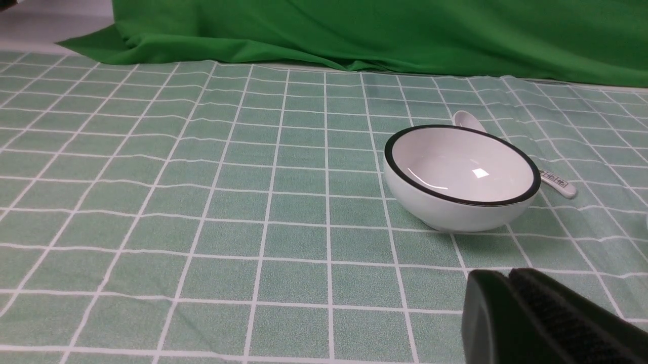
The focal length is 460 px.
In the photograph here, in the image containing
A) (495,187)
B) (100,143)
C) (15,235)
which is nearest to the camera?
(15,235)

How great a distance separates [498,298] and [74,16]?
31.75 inches

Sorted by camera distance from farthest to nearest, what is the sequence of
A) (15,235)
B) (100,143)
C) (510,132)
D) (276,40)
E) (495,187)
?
(276,40) → (510,132) → (100,143) → (495,187) → (15,235)

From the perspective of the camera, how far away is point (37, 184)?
0.362m

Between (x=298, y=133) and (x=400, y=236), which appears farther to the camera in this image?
(x=298, y=133)

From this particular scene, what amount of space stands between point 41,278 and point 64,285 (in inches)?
0.62

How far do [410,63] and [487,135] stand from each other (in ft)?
0.892

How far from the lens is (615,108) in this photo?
57.7cm

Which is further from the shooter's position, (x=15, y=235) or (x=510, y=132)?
(x=510, y=132)

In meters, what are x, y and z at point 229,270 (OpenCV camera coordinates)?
(-0.063, 0.055, 0.302)

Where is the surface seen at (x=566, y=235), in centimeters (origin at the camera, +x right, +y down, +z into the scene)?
(19.0, 3.8, 36.2)

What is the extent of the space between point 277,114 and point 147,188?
17.5 centimetres

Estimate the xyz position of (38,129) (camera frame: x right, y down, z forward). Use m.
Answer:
(-0.269, -0.054, 0.431)

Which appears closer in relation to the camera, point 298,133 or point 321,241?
point 321,241

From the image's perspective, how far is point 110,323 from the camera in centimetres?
26.1

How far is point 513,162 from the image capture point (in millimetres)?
358

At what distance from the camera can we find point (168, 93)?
20.39 inches

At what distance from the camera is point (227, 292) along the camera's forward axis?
0.286 metres

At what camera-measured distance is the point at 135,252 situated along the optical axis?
30.9cm

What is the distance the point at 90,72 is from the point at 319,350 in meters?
0.464

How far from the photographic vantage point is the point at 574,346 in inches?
3.35

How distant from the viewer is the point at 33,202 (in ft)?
1.129

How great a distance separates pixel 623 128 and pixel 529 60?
152 mm
